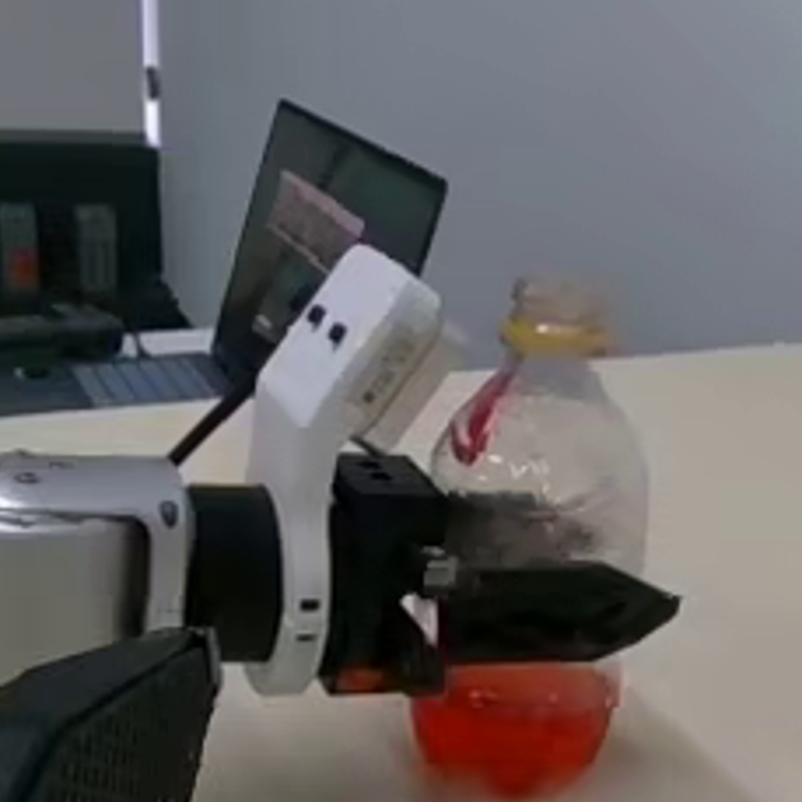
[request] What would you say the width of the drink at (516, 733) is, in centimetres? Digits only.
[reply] 5.6
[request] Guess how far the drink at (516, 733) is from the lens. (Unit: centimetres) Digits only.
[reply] 38.8
